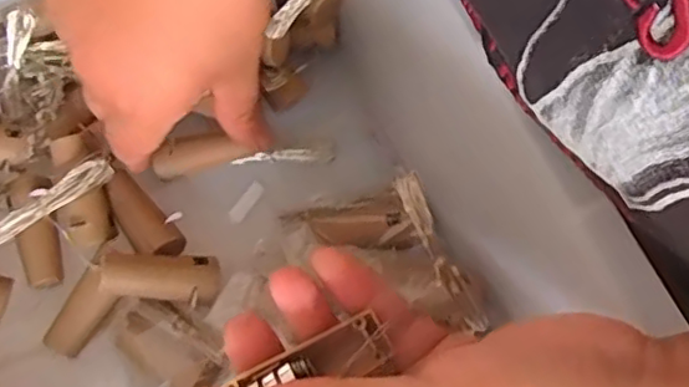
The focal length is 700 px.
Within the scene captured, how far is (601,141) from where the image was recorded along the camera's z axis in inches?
7.23

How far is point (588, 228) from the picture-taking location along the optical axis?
22.1 cm

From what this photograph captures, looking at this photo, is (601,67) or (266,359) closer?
(601,67)

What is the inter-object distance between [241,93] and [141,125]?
0.044m

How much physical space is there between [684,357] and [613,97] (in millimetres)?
66

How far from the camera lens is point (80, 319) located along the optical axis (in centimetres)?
30.3

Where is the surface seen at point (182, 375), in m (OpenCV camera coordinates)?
(-0.066, 0.074, 0.283)

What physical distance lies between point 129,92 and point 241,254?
10.1 centimetres

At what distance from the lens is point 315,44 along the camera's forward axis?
0.360 meters

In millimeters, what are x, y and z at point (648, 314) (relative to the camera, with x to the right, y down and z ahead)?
(89, 35, 205)

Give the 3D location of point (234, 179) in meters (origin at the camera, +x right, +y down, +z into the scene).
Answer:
(-0.054, -0.007, 0.341)

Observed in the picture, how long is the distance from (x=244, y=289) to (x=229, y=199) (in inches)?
2.10

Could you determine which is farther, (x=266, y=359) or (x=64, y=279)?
(x=64, y=279)

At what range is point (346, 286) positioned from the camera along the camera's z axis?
21.5 centimetres

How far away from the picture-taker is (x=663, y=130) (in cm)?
16.6

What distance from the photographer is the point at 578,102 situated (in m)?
0.184

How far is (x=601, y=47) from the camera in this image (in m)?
0.173

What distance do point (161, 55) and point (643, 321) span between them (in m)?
0.181

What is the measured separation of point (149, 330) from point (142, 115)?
0.317ft

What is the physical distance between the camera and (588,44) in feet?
0.579

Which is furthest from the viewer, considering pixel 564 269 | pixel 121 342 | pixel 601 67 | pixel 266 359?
pixel 121 342

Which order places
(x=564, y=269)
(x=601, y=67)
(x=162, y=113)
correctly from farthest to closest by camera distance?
(x=162, y=113) → (x=564, y=269) → (x=601, y=67)

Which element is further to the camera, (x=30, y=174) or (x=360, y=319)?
(x=30, y=174)
